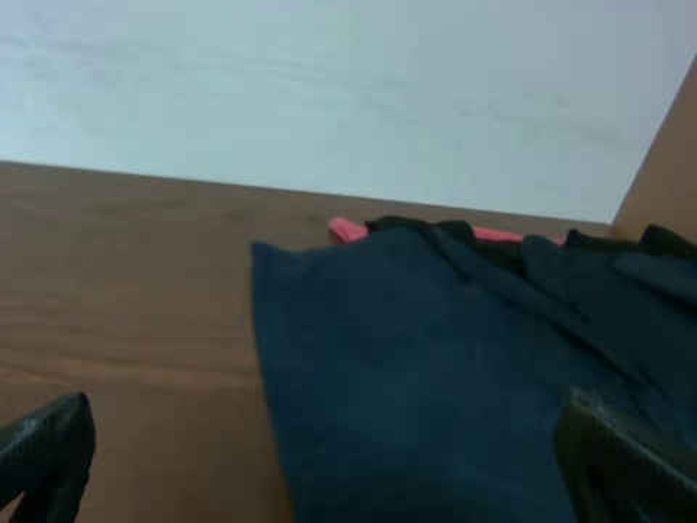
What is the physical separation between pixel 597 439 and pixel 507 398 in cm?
25.5

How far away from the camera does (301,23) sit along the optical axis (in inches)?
20.36

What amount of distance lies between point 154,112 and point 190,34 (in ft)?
0.322

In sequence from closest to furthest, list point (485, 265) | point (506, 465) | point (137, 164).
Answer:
point (506, 465), point (485, 265), point (137, 164)

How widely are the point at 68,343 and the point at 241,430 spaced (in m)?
0.141

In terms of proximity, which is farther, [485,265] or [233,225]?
[233,225]

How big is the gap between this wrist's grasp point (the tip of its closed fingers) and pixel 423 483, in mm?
194

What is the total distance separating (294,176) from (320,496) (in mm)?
426

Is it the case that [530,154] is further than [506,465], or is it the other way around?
[530,154]

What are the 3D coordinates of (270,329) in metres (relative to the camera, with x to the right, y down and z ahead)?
(-0.061, 0.052, 0.365)

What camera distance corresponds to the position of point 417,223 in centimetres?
53.4

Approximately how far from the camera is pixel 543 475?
0.270 metres

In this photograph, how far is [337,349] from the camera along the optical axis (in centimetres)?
35.5

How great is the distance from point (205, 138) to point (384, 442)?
42.4 centimetres

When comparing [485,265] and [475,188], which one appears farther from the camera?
[475,188]

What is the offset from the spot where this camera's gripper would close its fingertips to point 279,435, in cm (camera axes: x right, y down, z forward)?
(-3.6, 7.1, 19.0)

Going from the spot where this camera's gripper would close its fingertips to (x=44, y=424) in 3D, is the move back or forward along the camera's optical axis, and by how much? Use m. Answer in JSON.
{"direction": "back", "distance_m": 0.020}

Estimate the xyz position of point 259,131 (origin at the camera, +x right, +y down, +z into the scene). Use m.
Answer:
(-0.109, -0.158, 0.568)

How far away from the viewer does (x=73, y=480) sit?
84 mm

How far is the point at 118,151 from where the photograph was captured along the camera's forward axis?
1.807ft

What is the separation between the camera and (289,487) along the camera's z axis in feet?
0.842

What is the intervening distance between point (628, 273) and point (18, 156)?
2.306ft

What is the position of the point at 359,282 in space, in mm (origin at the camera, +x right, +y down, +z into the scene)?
(9, 19, 427)

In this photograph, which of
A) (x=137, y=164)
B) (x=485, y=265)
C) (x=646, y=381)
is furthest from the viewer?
(x=137, y=164)

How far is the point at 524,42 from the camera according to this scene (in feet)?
1.875

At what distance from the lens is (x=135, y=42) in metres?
0.497

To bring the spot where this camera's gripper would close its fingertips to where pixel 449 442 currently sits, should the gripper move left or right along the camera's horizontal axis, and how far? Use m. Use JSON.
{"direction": "right", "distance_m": 0.066}
